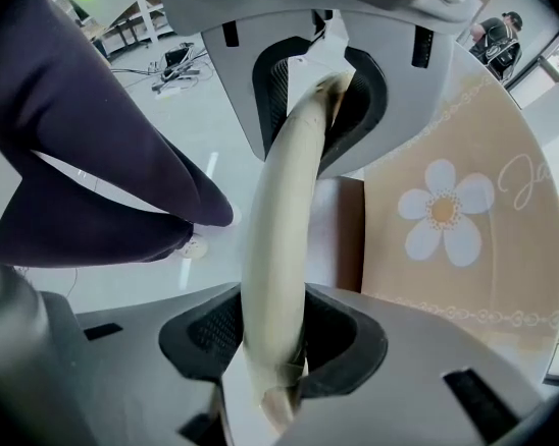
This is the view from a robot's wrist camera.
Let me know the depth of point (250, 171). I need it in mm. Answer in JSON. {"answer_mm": 792}
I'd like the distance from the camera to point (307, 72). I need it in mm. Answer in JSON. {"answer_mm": 950}
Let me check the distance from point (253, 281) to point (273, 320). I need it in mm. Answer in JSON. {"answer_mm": 23}
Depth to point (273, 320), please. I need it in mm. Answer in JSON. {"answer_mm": 74}
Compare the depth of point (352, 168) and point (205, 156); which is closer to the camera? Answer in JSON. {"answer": "point (352, 168)"}
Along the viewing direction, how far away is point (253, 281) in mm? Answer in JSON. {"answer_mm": 81}
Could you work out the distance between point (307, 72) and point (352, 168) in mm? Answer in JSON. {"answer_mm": 1509}
